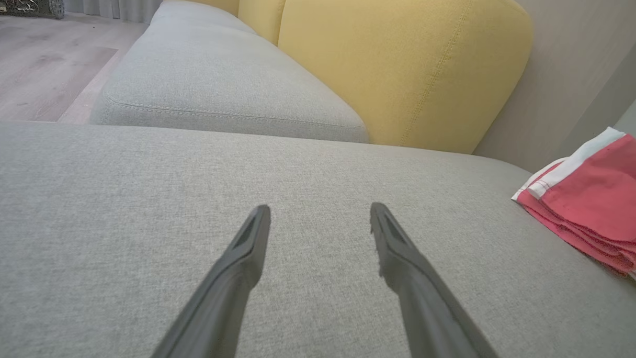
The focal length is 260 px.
what is distance between the spot at pixel [520, 131] and the rounded yellow back cushion at [402, 58]
Round it. roughly 0.37m
The rounded yellow back cushion at [402, 58] — depth? Round it. roughly 0.60m
Could you check if the spot at pixel [183, 236] is closer to the camera than 0.4m? Return a boolean. true
hey which is further back, the spot at pixel [218, 276] or the spot at pixel [520, 131] the spot at pixel [520, 131]
Along the optical axis, what's the offset from the spot at pixel [224, 264] to the spot at pixel [554, 158]? Round it. roughly 0.52m
